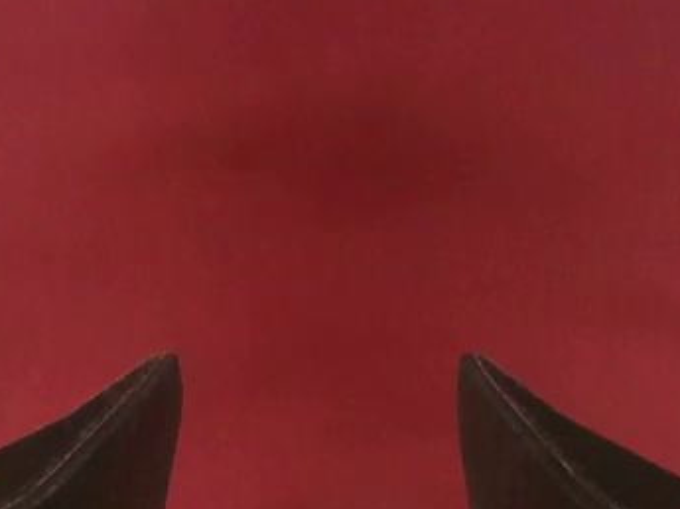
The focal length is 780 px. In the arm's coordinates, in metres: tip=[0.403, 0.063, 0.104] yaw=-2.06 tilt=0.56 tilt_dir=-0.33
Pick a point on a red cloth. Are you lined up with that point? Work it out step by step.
Red cloth: pixel (312, 91)
Spot straight below the gripper: (350, 243)
Gap right in the picture ≈ -0.011 m
Gap up in the picture ≈ 0.045 m
Picture right, in the arm's axes = (cos(yaw), sin(yaw)) = (cos(-2.06), sin(-2.06)) = (-0.470, -0.883)
Picture up, in the arm's axes = (-sin(yaw), cos(yaw)) = (0.883, -0.470)
Move = gap right × picture right + gap up × picture up = -0.011 × (-0.470, -0.883) + 0.045 × (0.883, -0.470) = (0.045, -0.011) m
New position = tip + move = (0.403, 0.063) + (0.045, -0.011) = (0.448, 0.052) m
Length of the move = √(0.045² + (-0.011)²) = 0.046 m
Lined up (within 0.02 m)? 0.046 ≥ 0.02, so no
